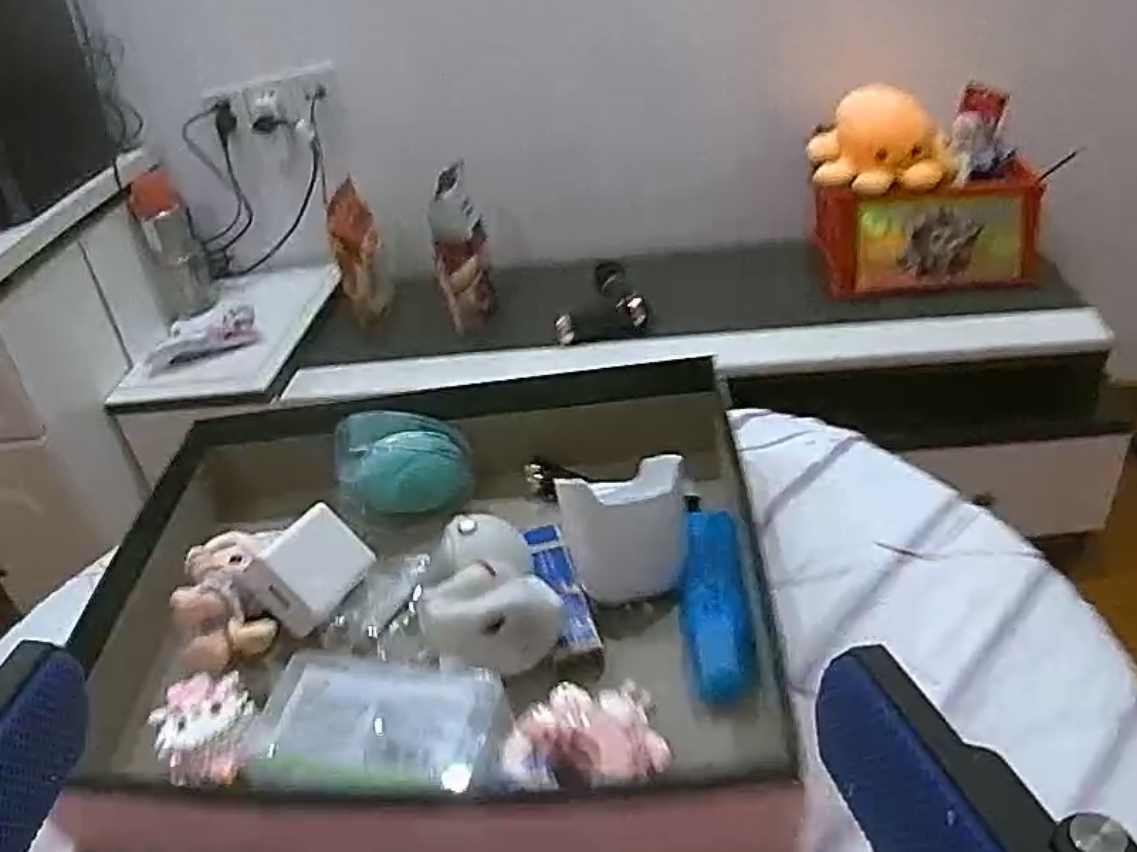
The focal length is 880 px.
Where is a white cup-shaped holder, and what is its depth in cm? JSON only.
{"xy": [623, 541], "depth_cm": 34.6}
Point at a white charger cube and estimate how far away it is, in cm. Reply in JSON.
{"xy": [311, 572], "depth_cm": 37.8}
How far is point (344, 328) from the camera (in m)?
1.39
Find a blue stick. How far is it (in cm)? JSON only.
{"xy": [716, 619], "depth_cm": 32.6}
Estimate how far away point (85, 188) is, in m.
1.31
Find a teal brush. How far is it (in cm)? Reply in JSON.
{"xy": [408, 466], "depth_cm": 42.2}
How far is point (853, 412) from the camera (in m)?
1.07
